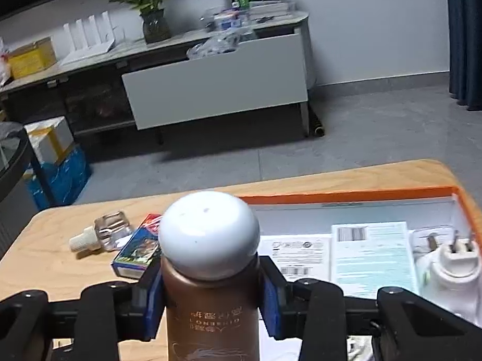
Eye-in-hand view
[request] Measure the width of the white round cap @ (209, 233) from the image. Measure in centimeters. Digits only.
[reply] 2.9
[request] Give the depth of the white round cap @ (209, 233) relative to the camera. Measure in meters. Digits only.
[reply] 0.105
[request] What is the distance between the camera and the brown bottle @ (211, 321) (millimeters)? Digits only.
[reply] 110
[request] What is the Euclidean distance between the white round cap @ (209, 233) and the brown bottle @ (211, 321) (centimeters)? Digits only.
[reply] 2.9
